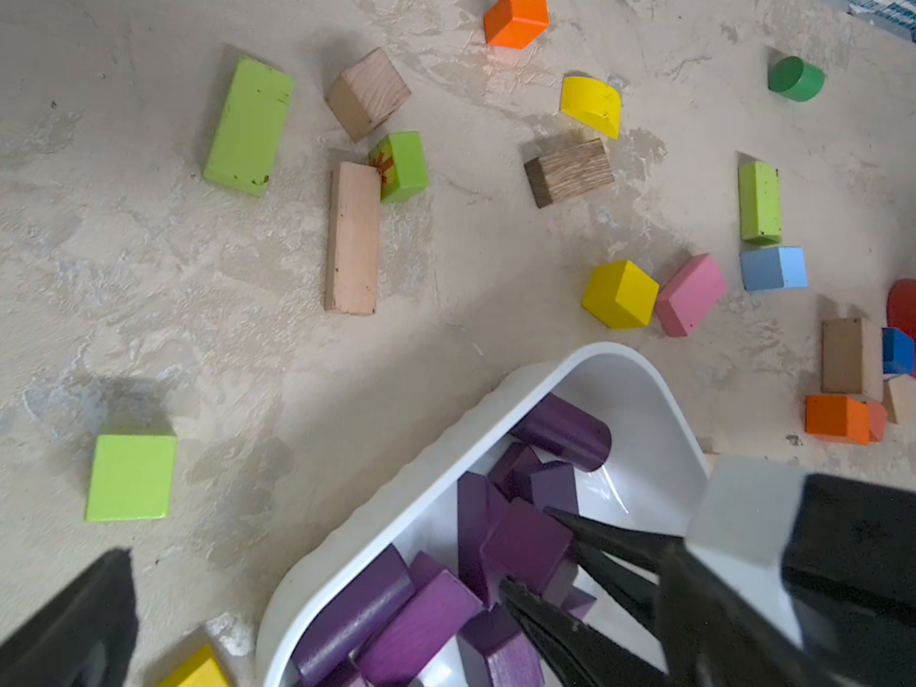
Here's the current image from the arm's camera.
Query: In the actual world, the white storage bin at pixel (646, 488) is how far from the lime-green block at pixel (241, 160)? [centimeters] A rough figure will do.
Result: 29
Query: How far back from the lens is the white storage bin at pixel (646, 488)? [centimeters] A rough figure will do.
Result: 32
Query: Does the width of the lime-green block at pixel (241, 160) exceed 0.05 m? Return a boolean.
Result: false
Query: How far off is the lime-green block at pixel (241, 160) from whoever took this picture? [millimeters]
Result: 258
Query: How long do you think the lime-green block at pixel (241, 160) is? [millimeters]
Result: 62
